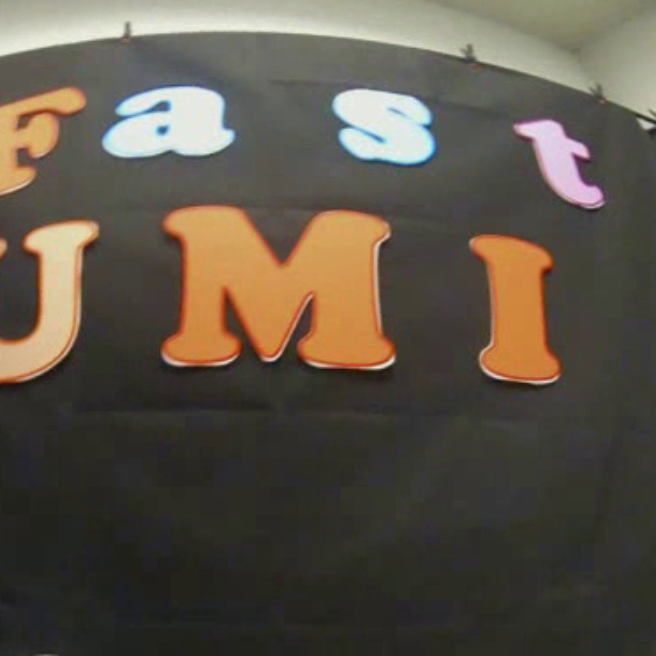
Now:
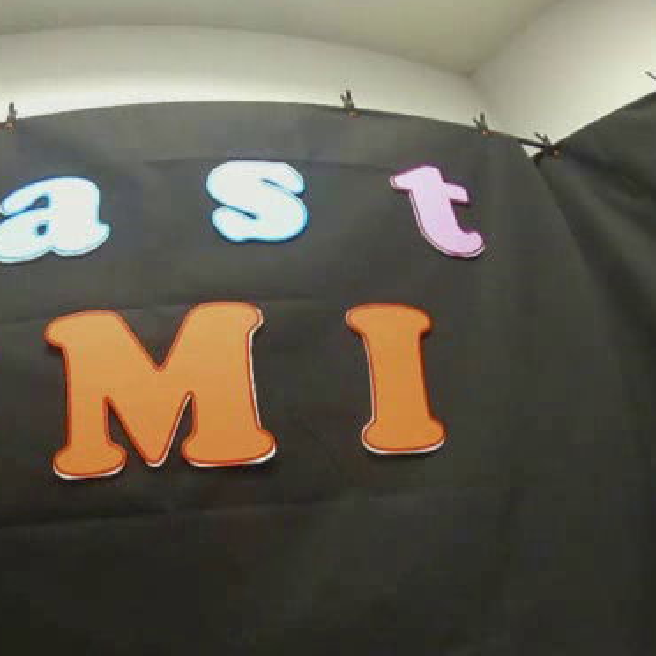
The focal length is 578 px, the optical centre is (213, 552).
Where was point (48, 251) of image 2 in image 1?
[168, 150]
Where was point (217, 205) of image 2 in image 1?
[344, 125]
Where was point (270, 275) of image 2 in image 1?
[396, 195]
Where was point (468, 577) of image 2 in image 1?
[567, 516]
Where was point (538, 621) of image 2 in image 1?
[627, 573]
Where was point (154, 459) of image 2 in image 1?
[268, 353]
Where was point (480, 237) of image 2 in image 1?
[600, 191]
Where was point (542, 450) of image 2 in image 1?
[648, 401]
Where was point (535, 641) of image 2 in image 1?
[621, 592]
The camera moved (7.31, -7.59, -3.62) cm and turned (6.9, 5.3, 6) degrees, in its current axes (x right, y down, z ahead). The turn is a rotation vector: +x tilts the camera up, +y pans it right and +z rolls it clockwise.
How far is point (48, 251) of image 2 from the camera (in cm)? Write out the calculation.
Match in image 1: (168, 150)
Lens distortion: too large to triangulate
Depth by eye ≈ 92.9 cm
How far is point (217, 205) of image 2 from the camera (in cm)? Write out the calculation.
Match in image 1: (344, 125)
Lens distortion: too large to triangulate
Depth by eye ≈ 94.4 cm
